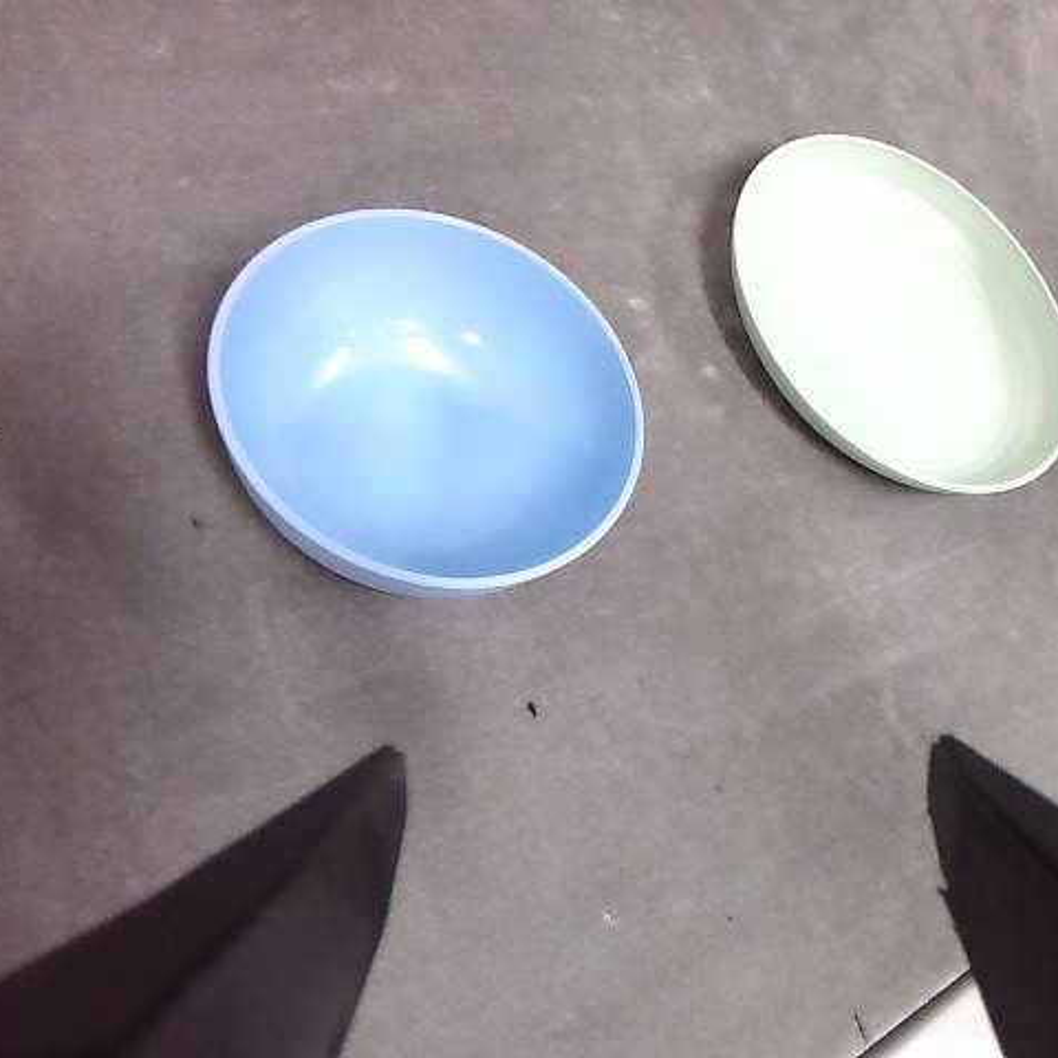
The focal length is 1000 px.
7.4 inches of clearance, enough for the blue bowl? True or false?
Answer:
true
